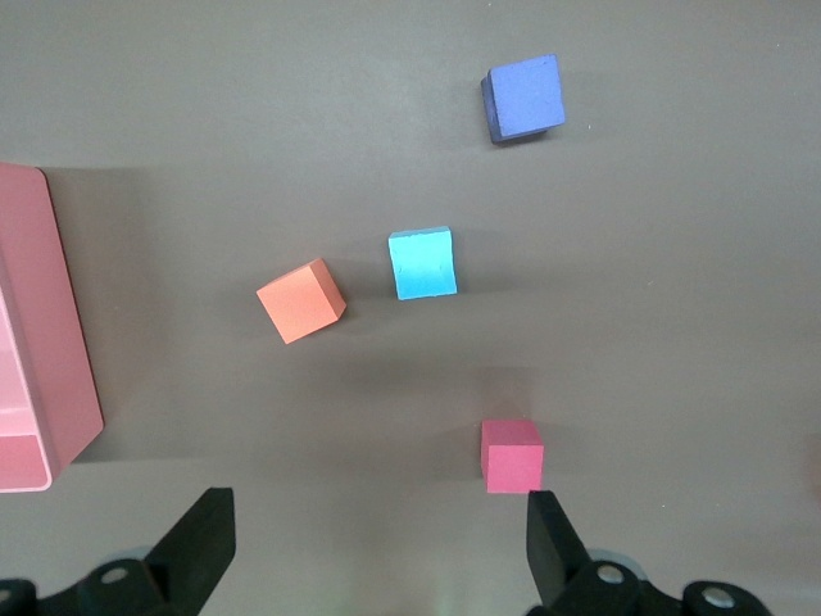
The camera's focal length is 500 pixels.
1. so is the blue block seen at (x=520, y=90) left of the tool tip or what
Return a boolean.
false
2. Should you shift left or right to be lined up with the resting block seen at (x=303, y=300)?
Left, judging by the image.
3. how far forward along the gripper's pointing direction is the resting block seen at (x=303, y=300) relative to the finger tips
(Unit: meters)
About 0.324 m along the axis.
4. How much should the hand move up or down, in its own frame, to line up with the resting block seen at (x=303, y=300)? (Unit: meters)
Go 0.046 m up.
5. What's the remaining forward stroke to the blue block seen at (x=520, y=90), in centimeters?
Roughly 29.4 cm.
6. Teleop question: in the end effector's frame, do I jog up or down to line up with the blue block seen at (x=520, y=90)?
The gripper should go up.
